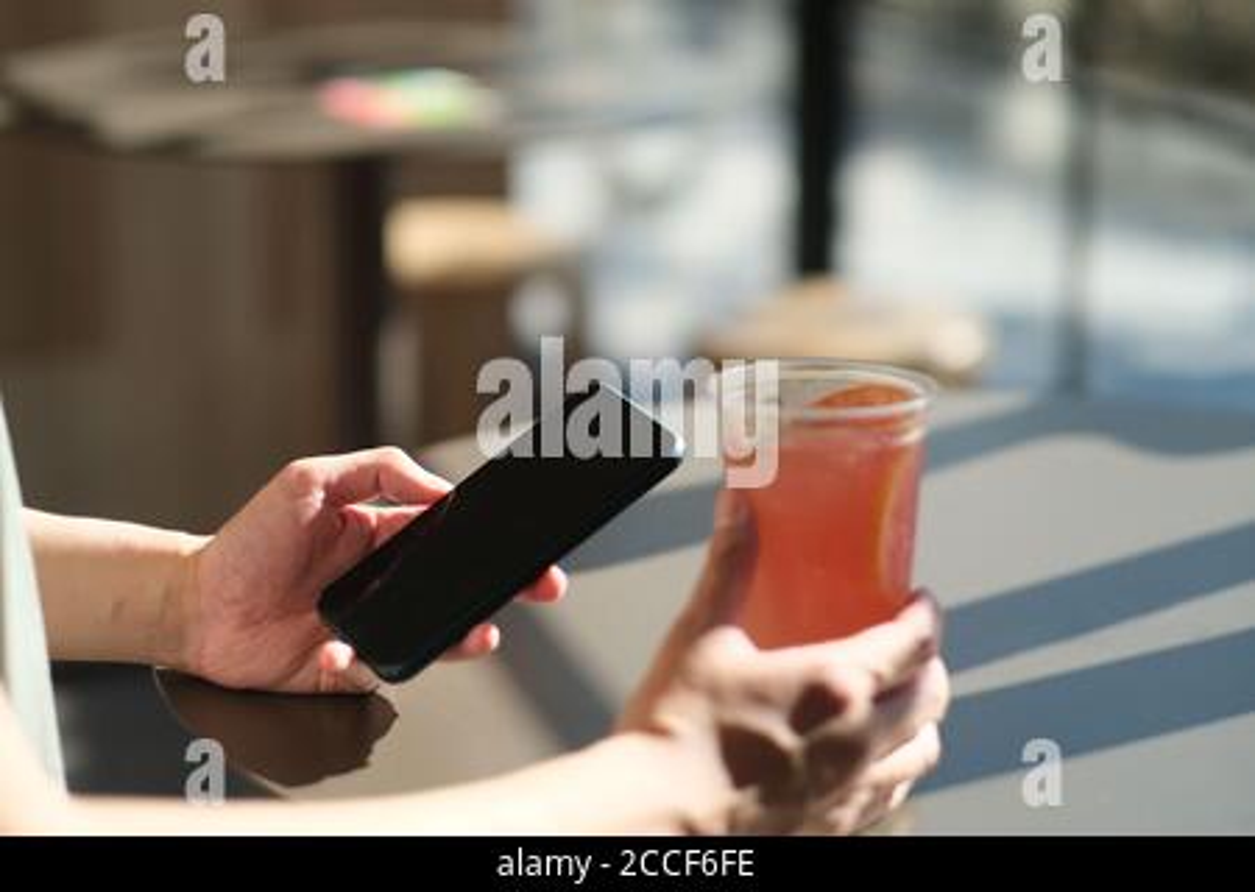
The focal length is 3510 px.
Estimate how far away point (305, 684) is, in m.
1.311
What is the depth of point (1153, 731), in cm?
127.0
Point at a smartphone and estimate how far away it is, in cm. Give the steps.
Pixel: (497, 531)
Edges: (347, 642), (651, 416)
Apparent span = √((651 - 347)² + (642 - 416)²) = 379 px
True span ≈ 13.8 cm
Distance from the camera = focal length · true span / apparent span = 3510 · 13.8 / 379 = 127.8 cm
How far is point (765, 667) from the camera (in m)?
1.131
